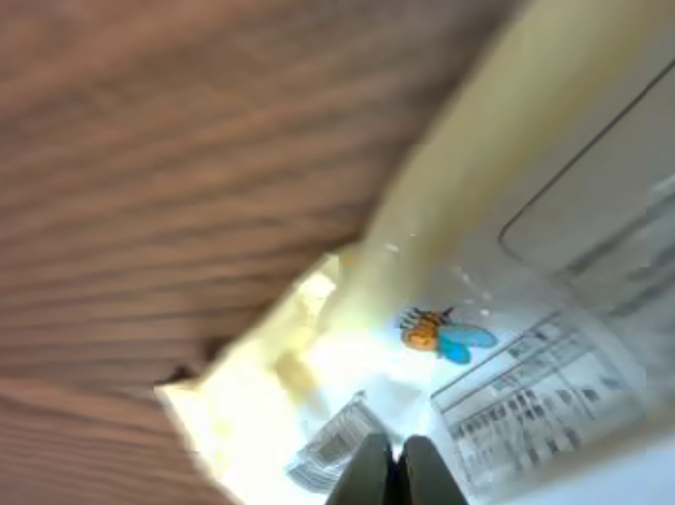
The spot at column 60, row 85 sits 14.7cm from the camera.
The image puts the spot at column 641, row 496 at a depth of 12.9cm.
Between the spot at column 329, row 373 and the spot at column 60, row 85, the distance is 9.1cm.
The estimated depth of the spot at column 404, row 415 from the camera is 14.6cm.
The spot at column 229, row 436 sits 17.6cm from the camera.
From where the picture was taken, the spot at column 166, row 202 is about 15.1cm away.
